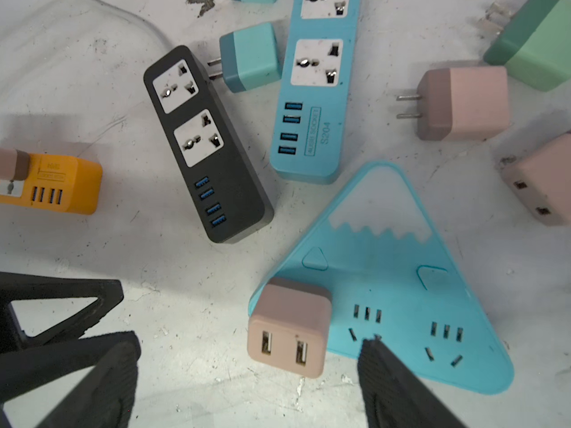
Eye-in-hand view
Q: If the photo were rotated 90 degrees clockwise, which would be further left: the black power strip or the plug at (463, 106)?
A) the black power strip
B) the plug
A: A
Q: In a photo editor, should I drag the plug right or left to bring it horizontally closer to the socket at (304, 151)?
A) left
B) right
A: A
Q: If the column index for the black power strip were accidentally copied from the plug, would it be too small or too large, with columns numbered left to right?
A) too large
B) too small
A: A
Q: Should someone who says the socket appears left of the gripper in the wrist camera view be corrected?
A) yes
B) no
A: A
